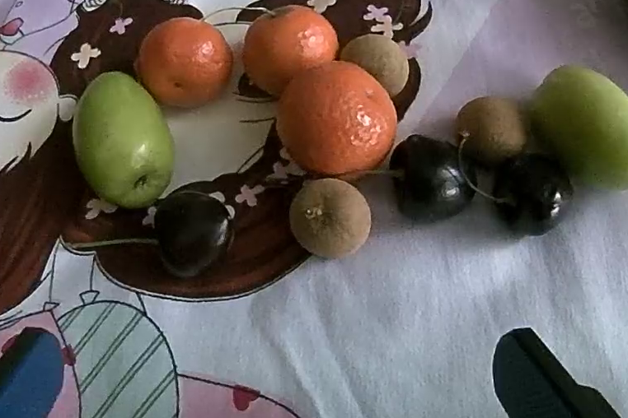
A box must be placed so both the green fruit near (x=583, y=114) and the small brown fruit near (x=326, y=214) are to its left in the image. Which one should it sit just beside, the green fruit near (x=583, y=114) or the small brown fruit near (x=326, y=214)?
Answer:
the green fruit
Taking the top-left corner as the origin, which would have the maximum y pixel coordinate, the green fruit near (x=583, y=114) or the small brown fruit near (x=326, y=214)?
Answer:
the small brown fruit
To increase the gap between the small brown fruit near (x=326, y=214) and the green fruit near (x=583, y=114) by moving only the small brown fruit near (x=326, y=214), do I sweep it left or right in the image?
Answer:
left
